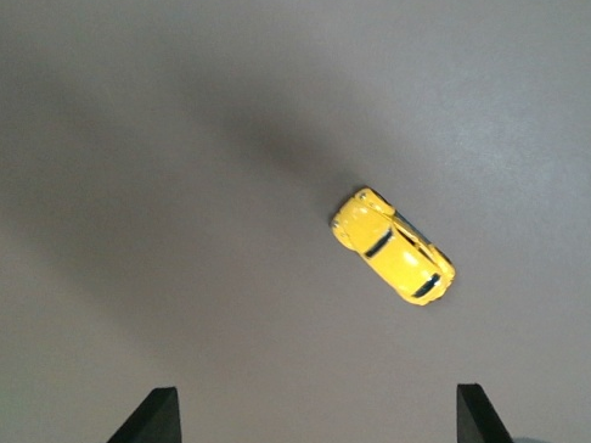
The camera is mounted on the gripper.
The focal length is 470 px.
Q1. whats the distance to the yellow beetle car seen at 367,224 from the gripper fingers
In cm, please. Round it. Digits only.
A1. 20

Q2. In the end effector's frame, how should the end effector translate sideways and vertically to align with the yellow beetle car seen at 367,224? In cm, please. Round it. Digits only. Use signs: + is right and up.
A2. [3, 3]

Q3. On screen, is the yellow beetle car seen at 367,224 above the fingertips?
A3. yes

